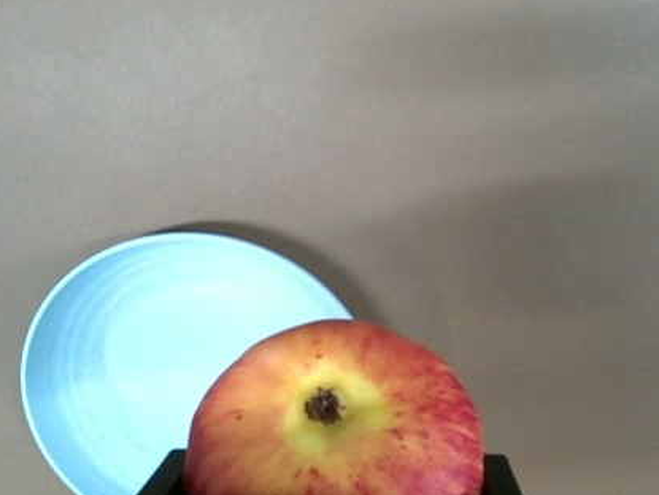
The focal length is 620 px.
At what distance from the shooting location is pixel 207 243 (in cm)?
32.9

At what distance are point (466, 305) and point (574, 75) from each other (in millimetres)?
134

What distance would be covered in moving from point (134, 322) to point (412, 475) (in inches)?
10.56

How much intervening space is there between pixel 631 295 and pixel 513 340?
0.071 m

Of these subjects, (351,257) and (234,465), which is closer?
(234,465)

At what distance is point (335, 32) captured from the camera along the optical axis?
308mm

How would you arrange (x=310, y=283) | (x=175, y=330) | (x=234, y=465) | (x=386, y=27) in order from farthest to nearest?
(x=175, y=330) > (x=310, y=283) > (x=386, y=27) > (x=234, y=465)

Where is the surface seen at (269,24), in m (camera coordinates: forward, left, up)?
(0.310, 0.029, 0.110)

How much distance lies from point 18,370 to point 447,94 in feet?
0.966

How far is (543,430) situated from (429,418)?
0.898ft

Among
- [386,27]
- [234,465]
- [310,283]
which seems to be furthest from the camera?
[310,283]

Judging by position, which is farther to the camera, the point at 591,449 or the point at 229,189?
the point at 591,449

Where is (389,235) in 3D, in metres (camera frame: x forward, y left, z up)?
(0.335, -0.033, 0.006)

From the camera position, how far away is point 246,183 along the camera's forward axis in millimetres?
333

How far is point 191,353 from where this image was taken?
14.10 inches

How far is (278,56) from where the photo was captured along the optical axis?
0.313m

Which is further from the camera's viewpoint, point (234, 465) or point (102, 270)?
point (102, 270)

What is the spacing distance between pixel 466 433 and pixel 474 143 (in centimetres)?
21.7

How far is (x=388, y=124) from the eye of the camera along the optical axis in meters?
0.319

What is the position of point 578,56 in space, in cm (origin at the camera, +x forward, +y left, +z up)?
(30.2, -12.5, 9.6)

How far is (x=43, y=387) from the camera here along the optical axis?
0.352 meters

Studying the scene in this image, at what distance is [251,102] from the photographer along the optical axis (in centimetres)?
32.1

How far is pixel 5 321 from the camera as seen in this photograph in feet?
1.205
